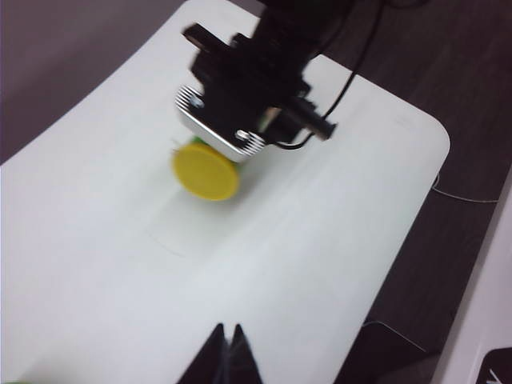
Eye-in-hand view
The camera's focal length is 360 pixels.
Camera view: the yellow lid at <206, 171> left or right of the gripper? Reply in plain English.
In the photo, the yellow lid at <206, 171> is found to the left of the gripper.
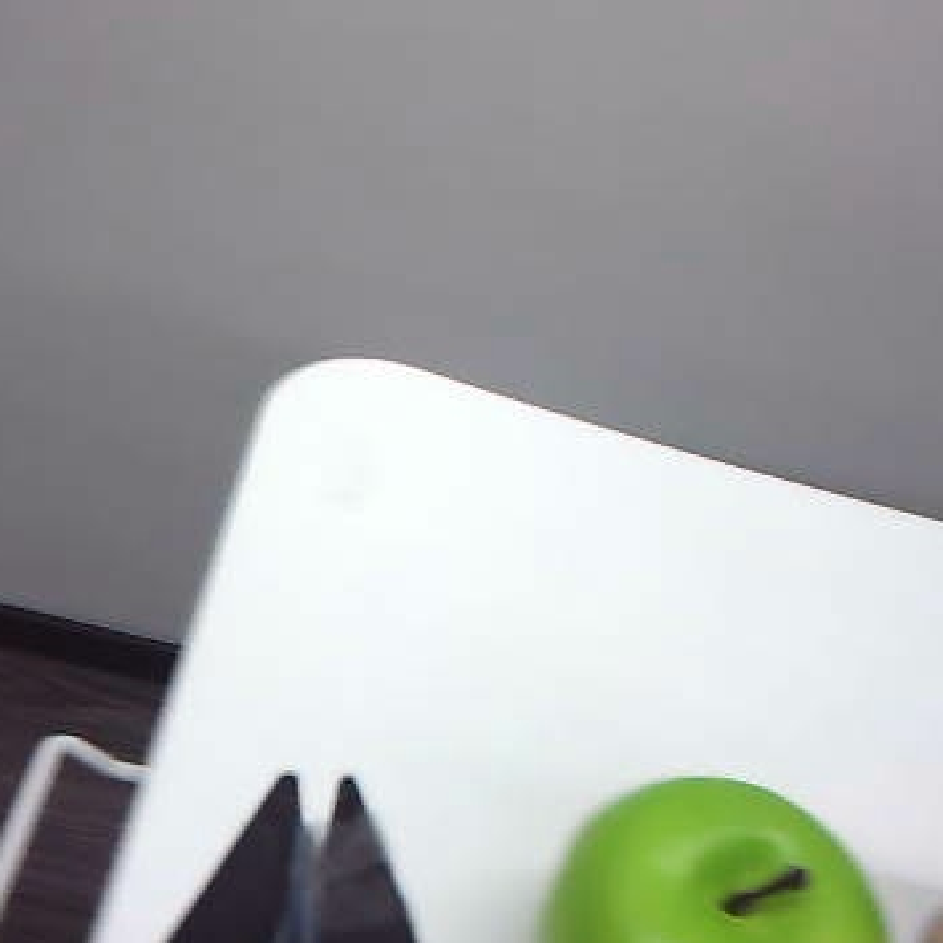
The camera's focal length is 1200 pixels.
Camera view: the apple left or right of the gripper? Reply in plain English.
In the photo, the apple is found to the right of the gripper.
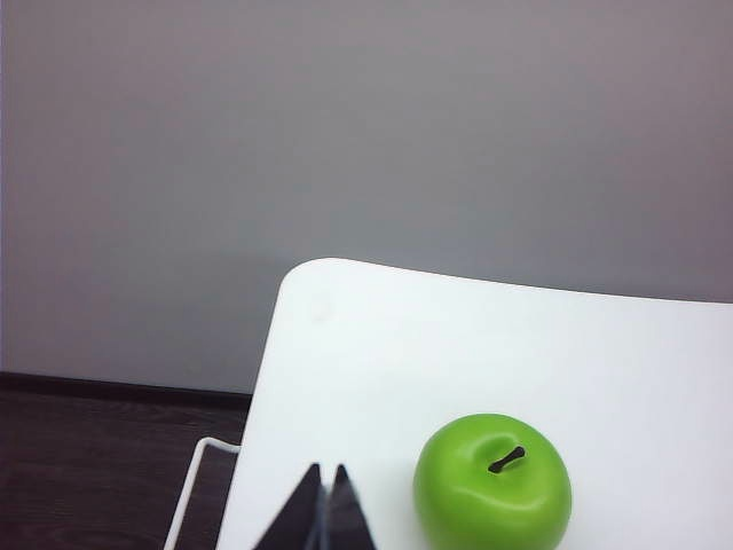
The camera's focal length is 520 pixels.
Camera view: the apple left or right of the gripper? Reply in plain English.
In the photo, the apple is found to the right of the gripper.
